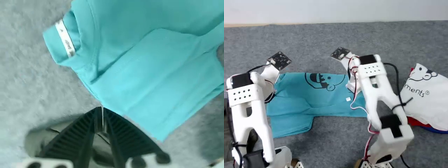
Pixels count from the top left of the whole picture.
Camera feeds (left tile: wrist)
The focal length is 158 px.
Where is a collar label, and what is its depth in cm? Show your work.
Location: (65, 39)
Edge pixels: (58, 21), (72, 55)
Span in pixels = √((72 − 58)² + (55 − 21)²) = 37 px
Real span ≈ 4.5 cm
Depth = focal length × real span / span in pixels = 158 × 4.5 / 37 = 19.2 cm
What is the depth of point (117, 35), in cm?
19.9
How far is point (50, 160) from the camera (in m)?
0.08
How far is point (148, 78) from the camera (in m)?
0.20
